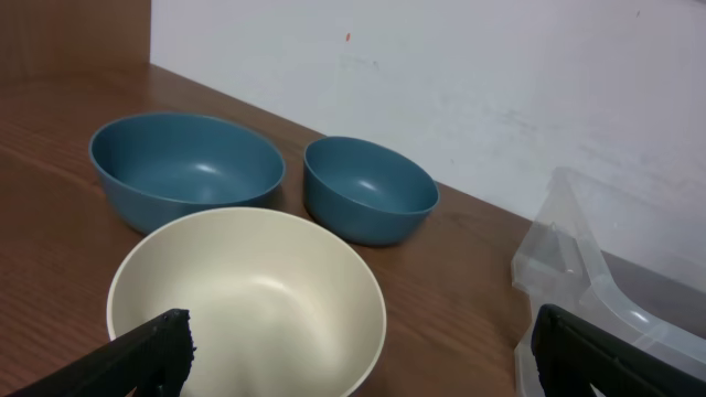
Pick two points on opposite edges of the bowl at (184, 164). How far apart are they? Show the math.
Physical span ≈ 16.4 cm
Edge pixels: (102, 183), (271, 144)
Span in pixels = √((271 − 102)² + (183 − 144)²) = 173 px
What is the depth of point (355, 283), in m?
0.275
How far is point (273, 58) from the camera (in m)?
0.614
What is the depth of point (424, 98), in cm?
57.5
